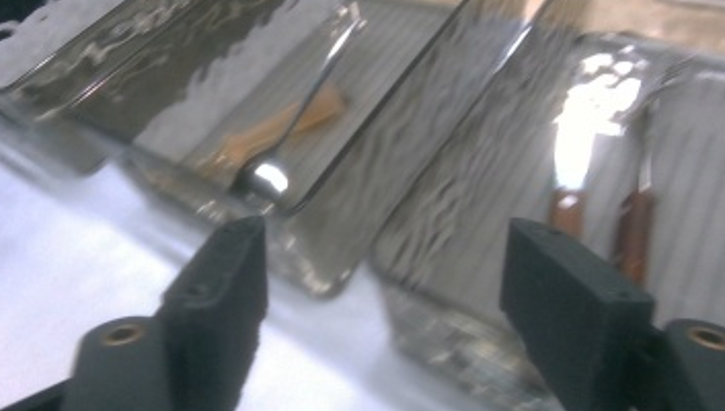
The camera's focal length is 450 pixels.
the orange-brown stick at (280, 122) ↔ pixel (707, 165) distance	239 mm
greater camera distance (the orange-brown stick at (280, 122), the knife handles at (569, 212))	The orange-brown stick
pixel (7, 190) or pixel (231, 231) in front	Pixel (231, 231)
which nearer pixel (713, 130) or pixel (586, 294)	Pixel (586, 294)
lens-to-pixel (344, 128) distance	292 mm
